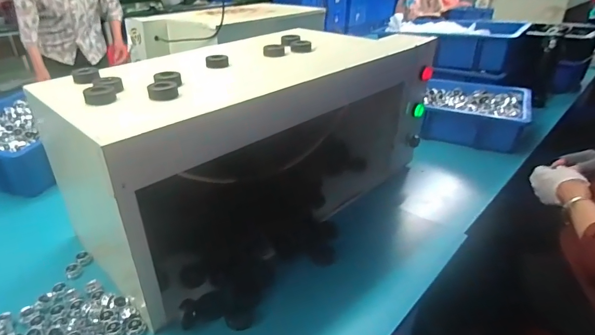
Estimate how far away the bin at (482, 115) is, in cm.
108.5
